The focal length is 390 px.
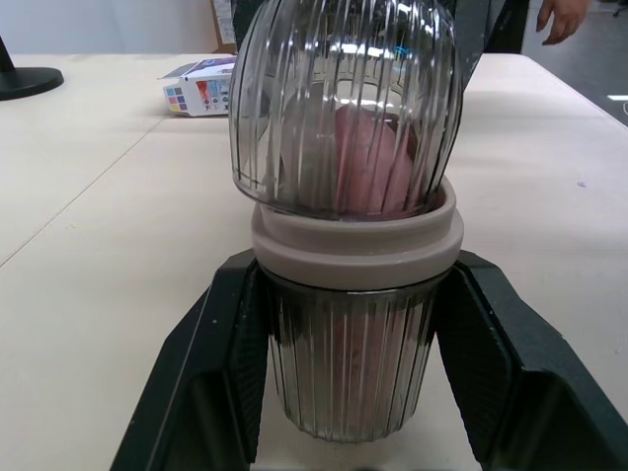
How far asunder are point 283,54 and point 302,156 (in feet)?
0.057

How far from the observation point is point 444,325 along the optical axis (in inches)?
3.32

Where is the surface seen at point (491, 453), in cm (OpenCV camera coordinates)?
(3.1, 3.8, 6.6)

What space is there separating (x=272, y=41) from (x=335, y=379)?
0.068m

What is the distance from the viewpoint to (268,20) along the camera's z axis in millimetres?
67

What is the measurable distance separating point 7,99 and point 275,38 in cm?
48.3

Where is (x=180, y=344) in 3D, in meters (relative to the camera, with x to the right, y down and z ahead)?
(-0.022, 0.018, 0.063)

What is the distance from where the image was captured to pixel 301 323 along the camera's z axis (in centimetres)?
7.7

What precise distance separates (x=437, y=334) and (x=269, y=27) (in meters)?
0.074

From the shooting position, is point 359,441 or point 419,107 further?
point 359,441

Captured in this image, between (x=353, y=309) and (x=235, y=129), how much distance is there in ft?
0.131

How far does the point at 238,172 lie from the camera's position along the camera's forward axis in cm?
7.4

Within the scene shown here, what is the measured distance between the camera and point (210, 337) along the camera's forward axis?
6.2cm

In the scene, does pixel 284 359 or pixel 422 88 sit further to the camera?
pixel 284 359

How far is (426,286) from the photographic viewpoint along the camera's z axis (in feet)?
0.236

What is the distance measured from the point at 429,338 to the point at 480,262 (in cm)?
2.2

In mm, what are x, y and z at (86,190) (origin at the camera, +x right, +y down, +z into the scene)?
(-147, -30, 247)

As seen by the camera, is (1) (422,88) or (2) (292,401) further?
(2) (292,401)

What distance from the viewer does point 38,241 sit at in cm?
20.5

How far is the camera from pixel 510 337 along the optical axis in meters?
0.061

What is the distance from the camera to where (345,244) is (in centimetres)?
6.5
